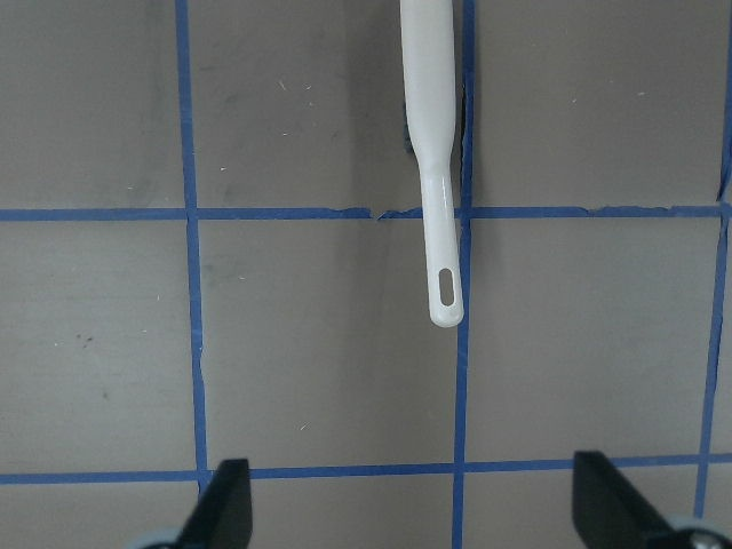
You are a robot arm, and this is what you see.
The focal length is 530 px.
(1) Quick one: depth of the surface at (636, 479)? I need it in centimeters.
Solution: Somewhere near 50.9 centimeters.
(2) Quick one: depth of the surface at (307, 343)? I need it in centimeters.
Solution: Somewhere near 47.5 centimeters.
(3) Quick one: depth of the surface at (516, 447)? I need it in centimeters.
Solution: Somewhere near 49.8 centimeters.
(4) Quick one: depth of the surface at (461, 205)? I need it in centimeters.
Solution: Somewhere near 46.3 centimeters.
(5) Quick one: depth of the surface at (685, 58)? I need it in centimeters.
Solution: Somewhere near 45.3 centimeters.
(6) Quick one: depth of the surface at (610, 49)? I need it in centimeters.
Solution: Somewhere near 44.9 centimeters.
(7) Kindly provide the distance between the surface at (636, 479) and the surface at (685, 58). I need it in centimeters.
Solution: About 38.7 centimeters, straight-line.
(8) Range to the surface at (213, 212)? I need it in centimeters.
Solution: The surface at (213, 212) sits about 45.4 centimeters away.
